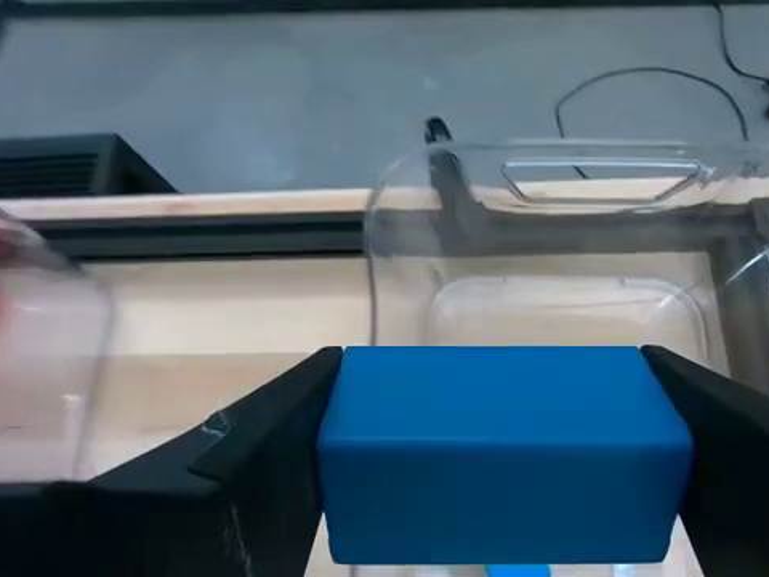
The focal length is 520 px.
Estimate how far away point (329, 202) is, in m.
0.289
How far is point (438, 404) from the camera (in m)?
0.087
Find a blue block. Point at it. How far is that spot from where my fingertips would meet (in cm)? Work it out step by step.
Where the fingertips would meet: pixel (504, 373), depth ≈ 10.9 cm
Blue block: pixel (505, 451), depth ≈ 8.0 cm
Forward = object depth - fingertip depth = 8.0 - 10.9 = -2.9 cm
Right of the fingertips ≈ -0.3 cm
Down from the fingertips ≈ 0.7 cm
Total distance = sqrt(forward^2 + right^2 + down^2) = sqrt((-2.9)^2 + (-0.3)^2 + 0.7^2) = 3.0 cm
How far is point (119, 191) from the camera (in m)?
0.694
